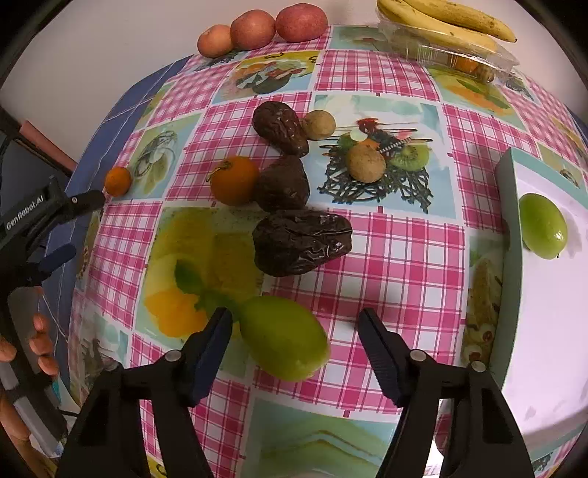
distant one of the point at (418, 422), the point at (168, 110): the point at (168, 110)
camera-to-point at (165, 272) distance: 163 millimeters
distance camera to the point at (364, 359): 115 millimeters
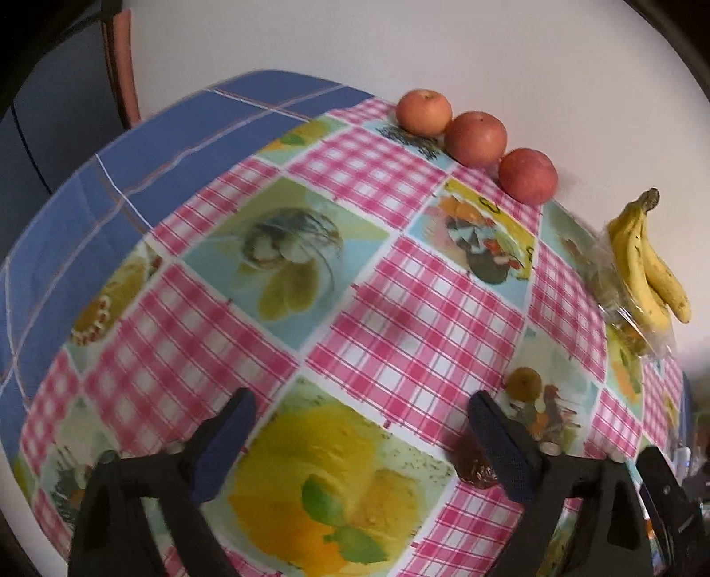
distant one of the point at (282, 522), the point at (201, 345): the point at (201, 345)
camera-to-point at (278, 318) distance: 165 millimeters
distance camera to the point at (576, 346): 193 millimeters
